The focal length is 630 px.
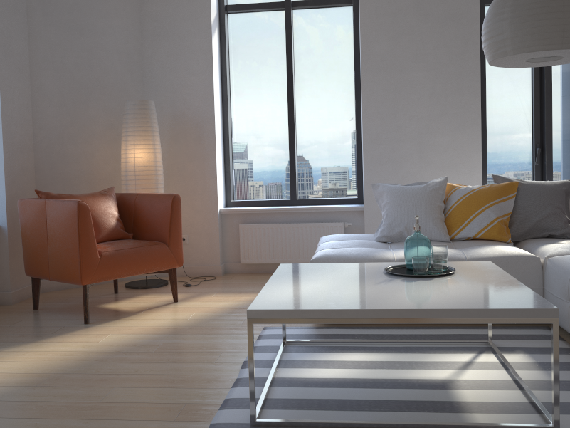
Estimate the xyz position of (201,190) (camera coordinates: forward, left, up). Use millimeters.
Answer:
(5665, 756, 212)

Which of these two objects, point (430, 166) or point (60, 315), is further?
point (430, 166)

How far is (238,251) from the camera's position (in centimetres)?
582

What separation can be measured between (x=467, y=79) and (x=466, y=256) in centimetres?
221

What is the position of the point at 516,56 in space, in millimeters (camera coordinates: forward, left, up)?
(3070, -1129, 766)

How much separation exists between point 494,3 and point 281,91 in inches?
121

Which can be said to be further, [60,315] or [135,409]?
[60,315]

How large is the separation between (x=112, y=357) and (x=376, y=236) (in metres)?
1.98

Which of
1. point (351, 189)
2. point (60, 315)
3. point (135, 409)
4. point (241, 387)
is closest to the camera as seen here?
point (135, 409)

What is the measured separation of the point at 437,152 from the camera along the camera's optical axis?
17.8 feet

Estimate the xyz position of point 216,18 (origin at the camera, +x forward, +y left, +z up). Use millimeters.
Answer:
(5757, 628, 1792)

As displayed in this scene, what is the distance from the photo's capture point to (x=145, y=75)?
564cm

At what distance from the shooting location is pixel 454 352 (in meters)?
3.17

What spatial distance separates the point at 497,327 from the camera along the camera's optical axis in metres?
3.62

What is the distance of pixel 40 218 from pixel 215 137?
1877 mm

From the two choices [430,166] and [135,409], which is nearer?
[135,409]

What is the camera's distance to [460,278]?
2.82 m

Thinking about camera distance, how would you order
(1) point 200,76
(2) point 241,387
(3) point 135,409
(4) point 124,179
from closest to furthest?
(3) point 135,409 < (2) point 241,387 < (4) point 124,179 < (1) point 200,76

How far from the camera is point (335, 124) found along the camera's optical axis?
5952 millimetres

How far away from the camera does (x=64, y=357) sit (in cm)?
332

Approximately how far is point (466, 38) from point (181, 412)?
4101mm

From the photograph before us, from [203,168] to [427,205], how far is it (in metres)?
2.20

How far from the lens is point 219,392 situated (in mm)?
2739
